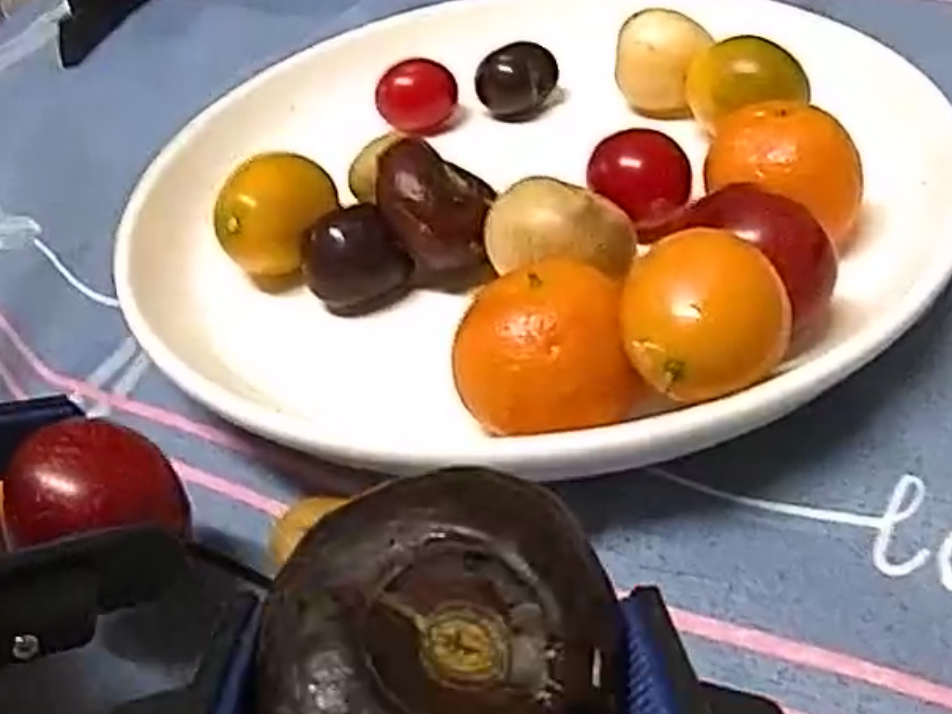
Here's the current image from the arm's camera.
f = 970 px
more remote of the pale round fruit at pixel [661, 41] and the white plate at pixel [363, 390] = pale round fruit
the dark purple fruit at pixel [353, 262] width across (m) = 0.029
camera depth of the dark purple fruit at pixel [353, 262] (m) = 0.263
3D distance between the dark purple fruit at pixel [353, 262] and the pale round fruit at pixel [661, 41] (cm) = 13.5
